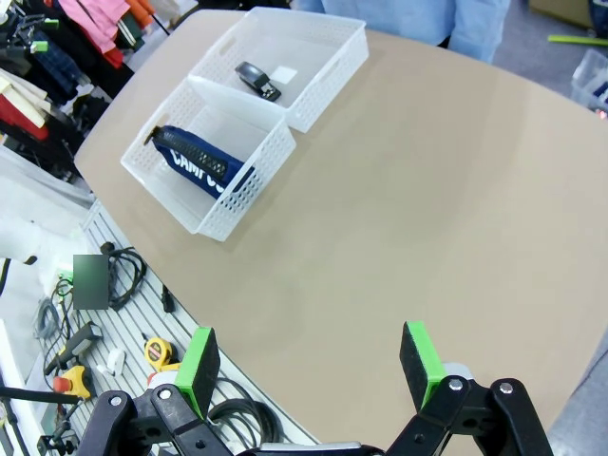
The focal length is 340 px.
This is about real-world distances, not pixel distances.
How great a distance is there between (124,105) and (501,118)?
2.929 feet

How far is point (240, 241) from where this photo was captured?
51.4 cm

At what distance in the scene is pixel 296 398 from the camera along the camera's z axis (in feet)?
1.319

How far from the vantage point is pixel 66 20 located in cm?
120.8

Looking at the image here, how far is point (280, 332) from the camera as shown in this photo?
44.1 cm

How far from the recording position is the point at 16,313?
1.420 metres

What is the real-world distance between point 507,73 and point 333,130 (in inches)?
11.98

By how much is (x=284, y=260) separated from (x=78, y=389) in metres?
0.655

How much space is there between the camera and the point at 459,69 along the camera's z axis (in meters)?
0.476

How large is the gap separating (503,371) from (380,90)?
444 mm

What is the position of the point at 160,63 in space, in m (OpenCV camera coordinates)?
(-0.406, -0.482, 0.833)

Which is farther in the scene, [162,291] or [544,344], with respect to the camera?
[162,291]

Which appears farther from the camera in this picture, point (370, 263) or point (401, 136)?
point (401, 136)

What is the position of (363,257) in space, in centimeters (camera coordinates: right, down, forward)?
(7.5, 3.0, 43.5)

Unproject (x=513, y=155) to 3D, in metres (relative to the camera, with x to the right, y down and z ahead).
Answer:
(0.284, -0.107, 0.402)

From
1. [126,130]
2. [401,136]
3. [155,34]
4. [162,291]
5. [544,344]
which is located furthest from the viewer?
[155,34]

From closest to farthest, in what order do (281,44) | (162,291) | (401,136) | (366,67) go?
(401,136), (366,67), (281,44), (162,291)

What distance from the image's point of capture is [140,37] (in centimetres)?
159.5

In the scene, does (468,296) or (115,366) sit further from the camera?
(115,366)

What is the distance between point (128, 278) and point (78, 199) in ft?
5.796

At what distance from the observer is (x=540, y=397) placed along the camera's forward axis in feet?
0.970

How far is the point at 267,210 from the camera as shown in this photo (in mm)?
515

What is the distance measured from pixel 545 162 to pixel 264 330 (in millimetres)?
446
